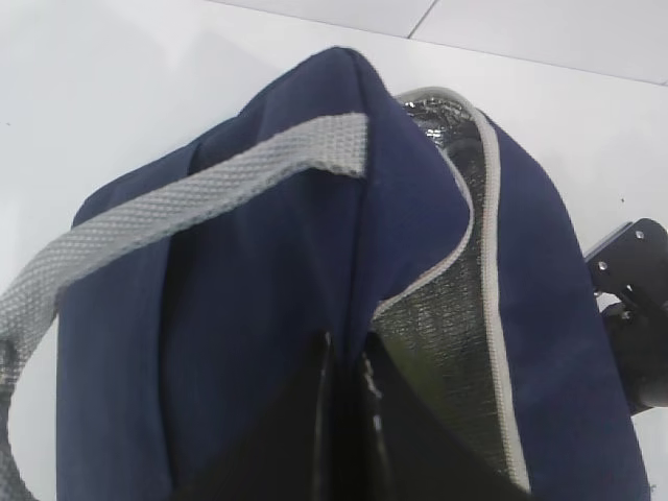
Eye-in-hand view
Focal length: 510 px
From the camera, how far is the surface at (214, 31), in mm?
442 mm

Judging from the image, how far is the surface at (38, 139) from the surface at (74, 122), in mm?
27 mm

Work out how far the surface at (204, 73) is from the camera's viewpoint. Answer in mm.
422 mm

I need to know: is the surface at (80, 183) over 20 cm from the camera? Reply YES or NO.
YES

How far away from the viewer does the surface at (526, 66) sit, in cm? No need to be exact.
60 cm

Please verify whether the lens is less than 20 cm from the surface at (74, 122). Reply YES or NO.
NO

